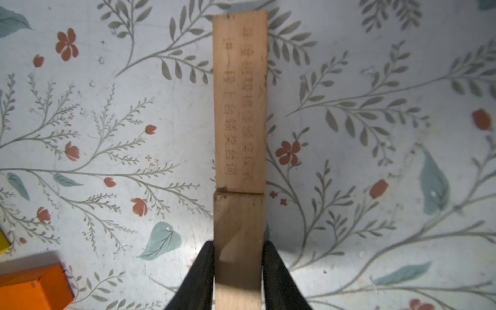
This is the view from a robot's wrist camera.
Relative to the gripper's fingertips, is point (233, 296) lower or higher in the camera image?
Point (233, 296) is lower in the camera image.

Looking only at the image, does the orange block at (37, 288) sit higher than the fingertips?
No.

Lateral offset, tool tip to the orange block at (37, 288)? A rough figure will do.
14cm to the left, more or less.

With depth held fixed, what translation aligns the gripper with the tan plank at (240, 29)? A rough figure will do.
Needs 0cm to the left and 10cm up to point at the tan plank at (240, 29).

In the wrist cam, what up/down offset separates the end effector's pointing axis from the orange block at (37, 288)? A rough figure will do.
That's 4cm down, gripper frame.

